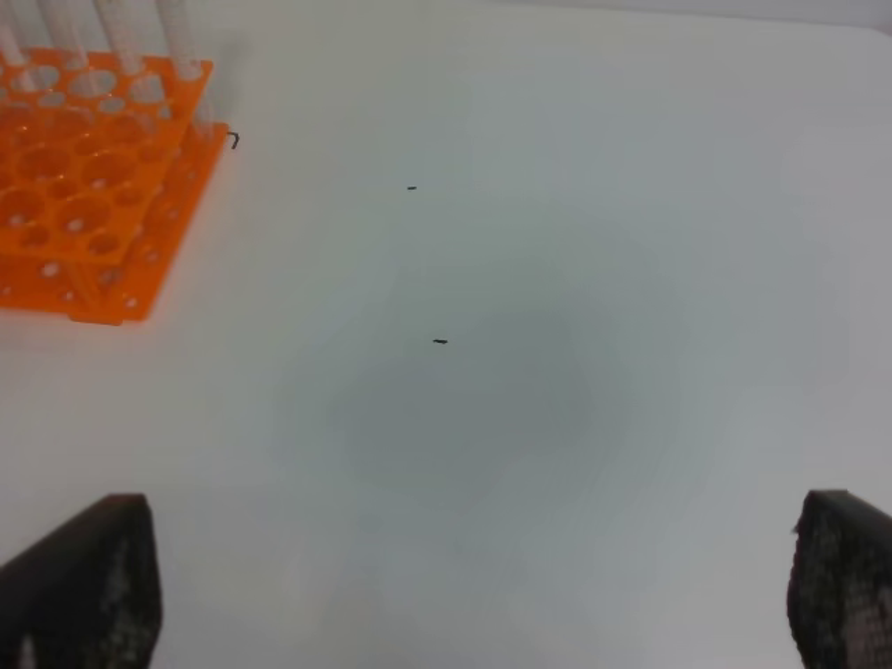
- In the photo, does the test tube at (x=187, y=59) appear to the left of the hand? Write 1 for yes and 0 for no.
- 1
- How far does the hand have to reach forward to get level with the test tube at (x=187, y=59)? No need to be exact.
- approximately 42 cm
